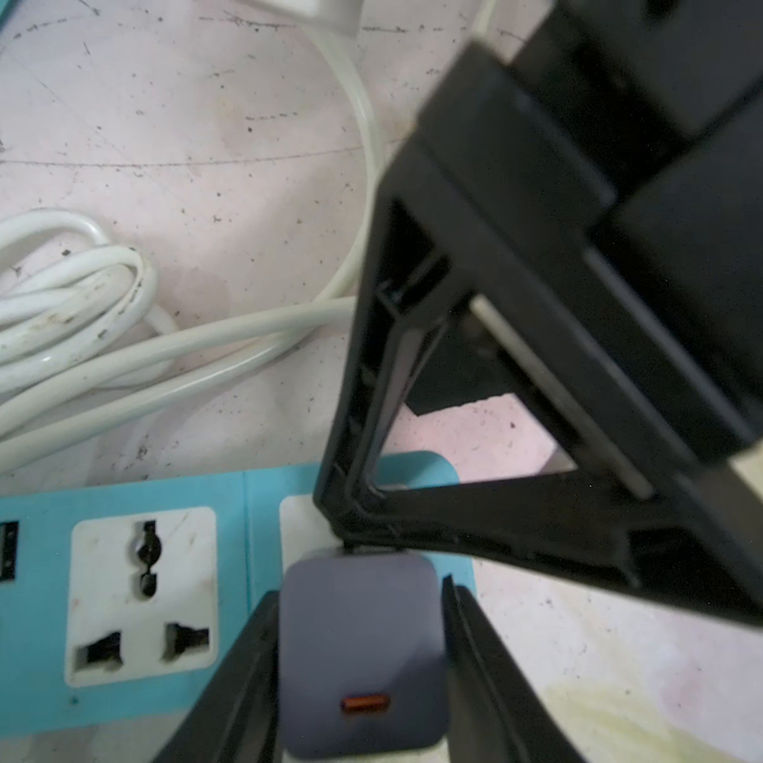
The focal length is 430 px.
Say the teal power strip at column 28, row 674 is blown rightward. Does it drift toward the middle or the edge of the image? the middle
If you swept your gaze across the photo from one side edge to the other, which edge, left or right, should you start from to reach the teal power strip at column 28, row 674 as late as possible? right
